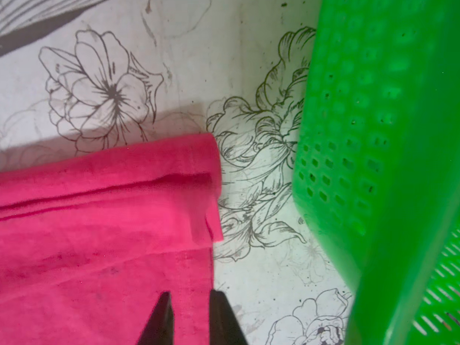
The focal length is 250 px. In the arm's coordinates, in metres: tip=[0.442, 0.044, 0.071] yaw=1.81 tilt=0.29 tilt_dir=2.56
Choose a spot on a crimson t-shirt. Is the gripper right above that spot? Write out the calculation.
Crimson t-shirt: pixel (15, 273)
Where the gripper would land: (178, 242)
Error right in the image ≈ -0.083 m
Error up in the image ≈ -0.011 m
Image right, in the arm's axes = (cos(yaw), sin(yaw)) = (cos(1.81), sin(1.81)) = (-0.237, 0.972)
Image up, in the arm's axes = (-sin(yaw), cos(yaw)) = (-0.972, -0.237)
Move = error right × image right + error up × image up = -0.083 × (-0.237, 0.972) + (-0.011) × (-0.972, -0.237) = (0.030, -0.078) m
Target = tip + move = (0.442, 0.044) + (0.030, -0.078) = (0.472, -0.034) m
Distance to move = √(0.030² + (-0.078)²) = 0.084 m
Lined up (within 0.02 m)? 0.084 ≥ 0.02, so no
